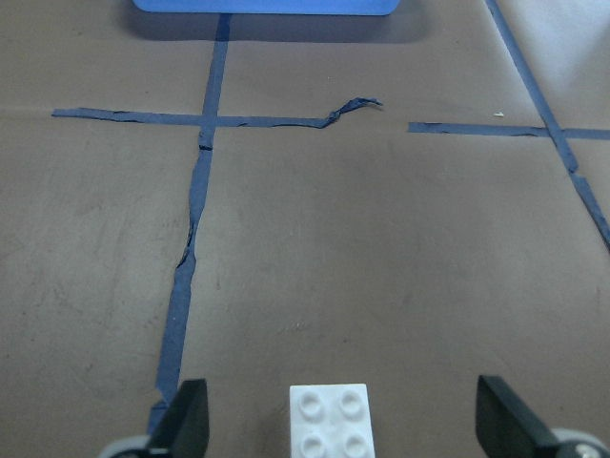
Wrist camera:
The surface at (338, 330) lies at roughly 0.217 metres from the camera.
The real-world distance between the surface at (73, 321) and the surface at (561, 212) is approximately 0.278 metres.
From the lens, the surface at (73, 321) is about 0.212 metres away.
The picture puts the surface at (584, 14) at a depth of 0.410 metres.
Comparing how far the surface at (275, 223) and the surface at (190, 338) are from the camera, the farther is the surface at (275, 223).
The 3D distance between the surface at (190, 338) and the surface at (130, 94) comes to 0.186 metres.
In this image, the depth of the surface at (130, 94) is roughly 0.307 metres.
The camera sees the surface at (561, 212) at a depth of 0.270 metres.
